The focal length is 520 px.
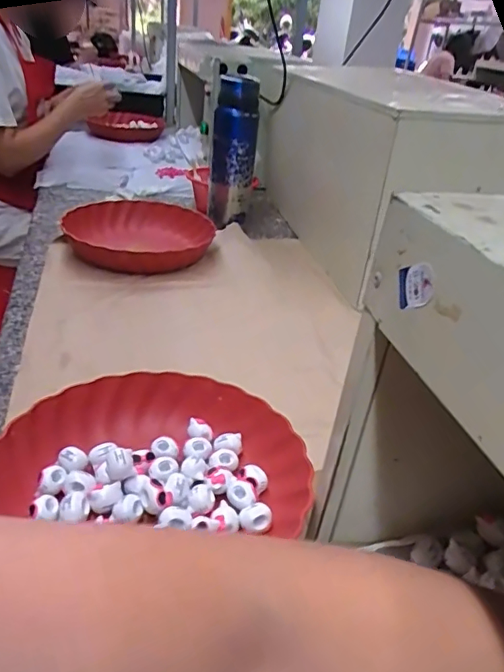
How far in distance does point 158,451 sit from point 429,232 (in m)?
0.314

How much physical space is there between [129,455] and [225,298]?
1.409ft

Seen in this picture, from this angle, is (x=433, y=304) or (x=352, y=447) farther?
(x=352, y=447)

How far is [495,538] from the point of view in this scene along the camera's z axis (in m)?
0.385

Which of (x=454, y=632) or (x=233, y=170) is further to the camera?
(x=233, y=170)

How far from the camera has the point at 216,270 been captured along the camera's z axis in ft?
2.876

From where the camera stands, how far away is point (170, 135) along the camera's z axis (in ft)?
6.239

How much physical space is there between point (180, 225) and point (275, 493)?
0.669 meters

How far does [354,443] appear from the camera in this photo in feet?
1.094

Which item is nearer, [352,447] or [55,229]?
[352,447]

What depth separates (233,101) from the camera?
99.7 cm

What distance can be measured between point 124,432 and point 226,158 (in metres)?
0.653

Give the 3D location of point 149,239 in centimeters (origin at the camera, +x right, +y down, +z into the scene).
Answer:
(-19.5, -18.3, 98.7)

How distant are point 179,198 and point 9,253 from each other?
501 mm

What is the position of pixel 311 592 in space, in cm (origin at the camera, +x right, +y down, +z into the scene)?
(2.5, 10.6, 21.6)

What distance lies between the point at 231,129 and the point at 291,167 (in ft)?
1.360

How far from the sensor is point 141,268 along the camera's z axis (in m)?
0.825

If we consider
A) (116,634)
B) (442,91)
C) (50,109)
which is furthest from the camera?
(50,109)

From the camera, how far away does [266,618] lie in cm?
20.7

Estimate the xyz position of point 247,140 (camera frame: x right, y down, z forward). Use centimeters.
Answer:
(-0.8, -37.4, 99.4)

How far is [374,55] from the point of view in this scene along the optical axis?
139.3 centimetres

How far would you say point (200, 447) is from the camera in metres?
0.467

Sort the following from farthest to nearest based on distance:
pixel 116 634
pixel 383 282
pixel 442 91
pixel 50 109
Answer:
pixel 50 109 → pixel 442 91 → pixel 383 282 → pixel 116 634
